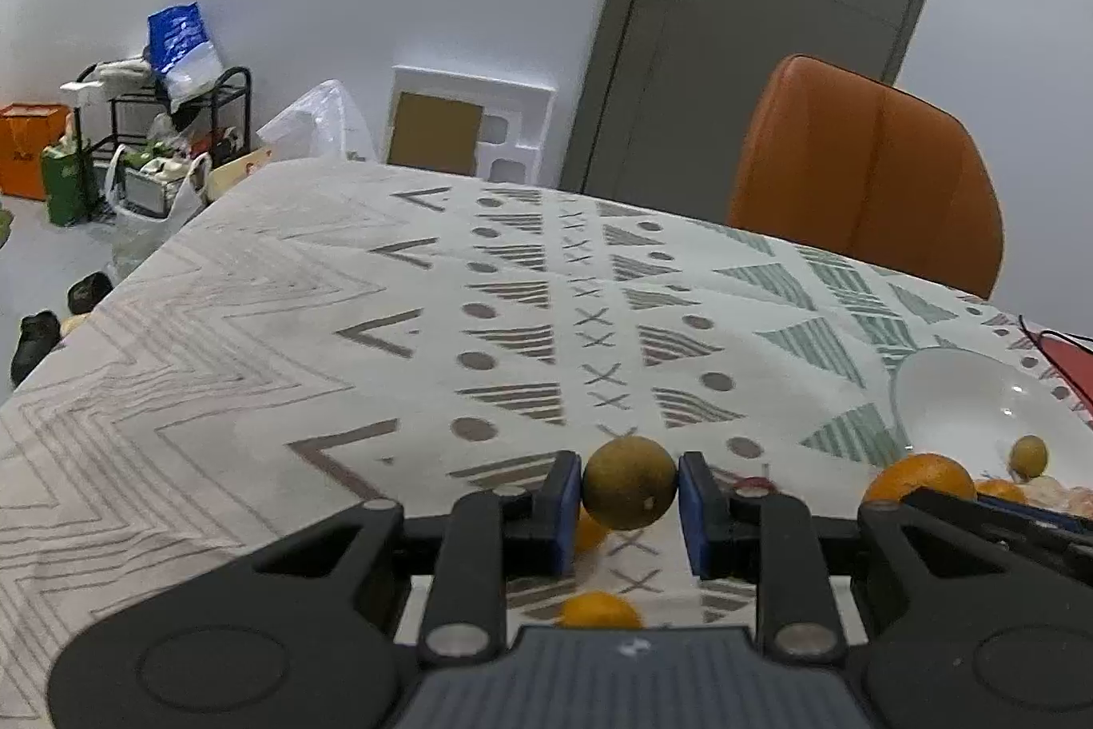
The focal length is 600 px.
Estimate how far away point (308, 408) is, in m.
0.221
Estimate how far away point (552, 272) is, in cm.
37.1
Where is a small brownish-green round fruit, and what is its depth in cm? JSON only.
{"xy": [628, 482], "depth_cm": 13.3}
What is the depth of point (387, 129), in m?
1.500
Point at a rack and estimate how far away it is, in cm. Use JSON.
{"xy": [232, 89], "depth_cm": 133.9}
